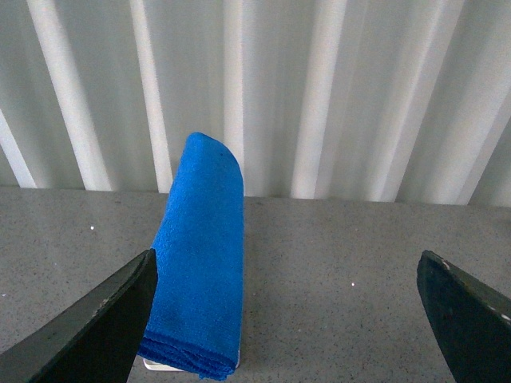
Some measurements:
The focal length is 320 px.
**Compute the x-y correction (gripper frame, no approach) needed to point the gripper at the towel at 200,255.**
left by 6.2 centimetres and down by 13.3 centimetres

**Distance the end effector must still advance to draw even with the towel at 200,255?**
approximately 15.9 centimetres

